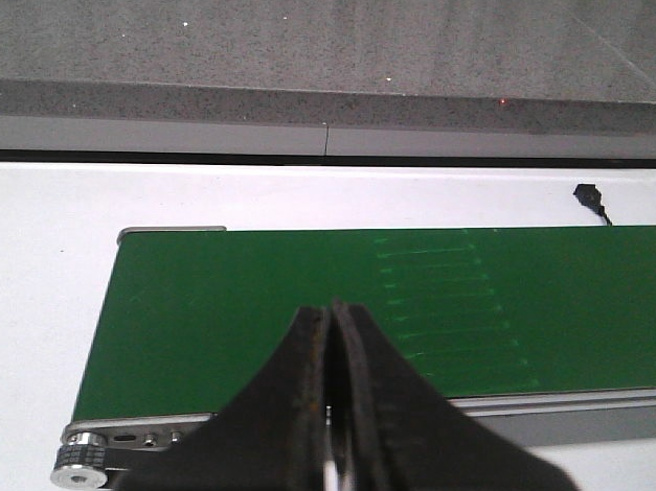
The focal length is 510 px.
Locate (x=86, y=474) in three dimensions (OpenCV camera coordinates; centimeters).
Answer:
(-12.3, 11.7, 27.1)

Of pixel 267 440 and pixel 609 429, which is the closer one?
pixel 267 440

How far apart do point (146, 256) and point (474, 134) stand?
0.38 m

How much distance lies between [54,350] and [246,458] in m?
0.39

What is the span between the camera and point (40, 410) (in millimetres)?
359

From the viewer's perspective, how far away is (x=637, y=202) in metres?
0.59

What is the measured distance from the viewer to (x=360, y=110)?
53.7cm

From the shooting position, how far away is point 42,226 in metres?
0.48

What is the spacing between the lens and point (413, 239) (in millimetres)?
412

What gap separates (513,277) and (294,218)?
0.726ft

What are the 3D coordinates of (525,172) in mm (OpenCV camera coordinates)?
(235, -87, 613)

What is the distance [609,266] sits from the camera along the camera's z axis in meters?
0.41

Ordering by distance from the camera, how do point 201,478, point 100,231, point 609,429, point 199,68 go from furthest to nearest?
point 199,68 → point 100,231 → point 609,429 → point 201,478

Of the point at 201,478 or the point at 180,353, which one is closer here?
the point at 201,478

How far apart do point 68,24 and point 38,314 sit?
1.150 ft

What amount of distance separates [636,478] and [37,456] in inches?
15.64

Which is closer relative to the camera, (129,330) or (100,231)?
(129,330)

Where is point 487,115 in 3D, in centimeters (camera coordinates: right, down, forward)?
(17.1, -14.0, 55.3)

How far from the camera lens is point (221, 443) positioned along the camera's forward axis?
0.06 metres

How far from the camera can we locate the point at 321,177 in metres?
0.57

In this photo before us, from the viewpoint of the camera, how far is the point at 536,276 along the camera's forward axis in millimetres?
394

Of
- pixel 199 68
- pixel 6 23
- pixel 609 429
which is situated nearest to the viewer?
pixel 609 429

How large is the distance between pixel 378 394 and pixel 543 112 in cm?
55.1
